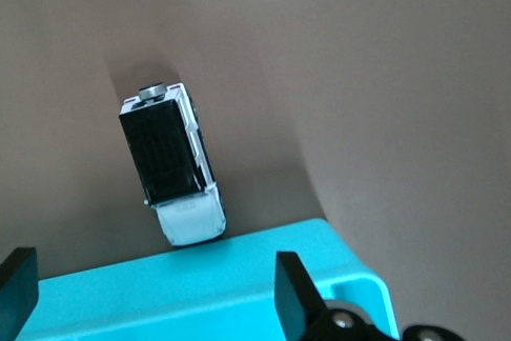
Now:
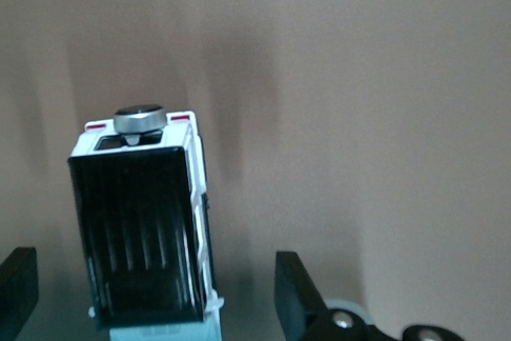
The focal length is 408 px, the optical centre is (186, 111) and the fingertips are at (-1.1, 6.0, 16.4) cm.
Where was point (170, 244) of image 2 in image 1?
[178, 152]
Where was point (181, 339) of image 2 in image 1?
[198, 211]
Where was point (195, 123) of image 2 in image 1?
[184, 89]
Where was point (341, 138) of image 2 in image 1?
[277, 88]
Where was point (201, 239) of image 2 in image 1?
[197, 151]
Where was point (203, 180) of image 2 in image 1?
[194, 120]
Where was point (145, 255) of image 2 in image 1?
[166, 159]
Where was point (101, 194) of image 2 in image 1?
[140, 132]
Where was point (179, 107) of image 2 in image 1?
[176, 82]
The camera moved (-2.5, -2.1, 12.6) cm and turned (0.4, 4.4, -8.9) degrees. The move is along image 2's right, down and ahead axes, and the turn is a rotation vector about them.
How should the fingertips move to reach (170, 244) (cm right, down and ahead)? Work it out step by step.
Same point in image 1: (178, 152)
Lens distortion: small
Without the rotation = (178, 152) rotated by (-0.4, -4.4, 8.9) degrees = (140, 151)
Parallax in y = 151 - 244 = -93 px
Pixels from centre = 151 - 111 = 40 px
Depth = (focal length * move down - pixels from centre * move ahead) / parallax = (408 * (-2.1) - 40 * 12.6) / (-93) = (-856.8 - 504) / (-93) = -1360.8 / (-93) = 14.6 cm
Right of the camera = (x - centre x) * depth / focal length = (170 - 186) * 14.6 / 408 = -0.6 cm
Down from the camera = (y - centre y) * depth / focal length = (244 - 111) * 14.6 / 408 = 4.8 cm
From the fingertips = (right, down, depth) - fingertips = (-0.6, 4.8, 14.6) - (-1.1, 6.0, 16.4) = (0.5, -1.2, -1.8) cm
If I closed now, would that point be between the fingertips? maybe
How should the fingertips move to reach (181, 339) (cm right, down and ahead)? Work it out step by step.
Same point in image 1: (198, 211)
Lens distortion: small
Without the rotation = (198, 211) rotated by (-0.4, -4.4, 8.9) degrees = (151, 212)
Parallax in y = 212 - 339 = -127 px
Pixels from centre = 212 - 111 = 101 px
Depth = (focal length * move down - pixels from centre * move ahead) / parallax = (408 * (-2.1) - 101 * 12.6) / (-127) = (-856.8 - 1272.6) / (-127) = -2129.4 / (-127) = 16.8 cm
Right of the camera = (x - centre x) * depth / focal length = (181 - 186) * 16.8 / 408 = -0.2 cm
Down from the camera = (y - centre y) * depth / focal length = (339 - 111) * 16.8 / 408 = 9.4 cm
From the fingertips = (right, down, depth) - fingertips = (-0.2, 9.4, 16.8) - (-1.1, 6.0, 16.4) = (0.9, 3.4, 0.4) cm
If I closed now, would that point be between the fingertips? no
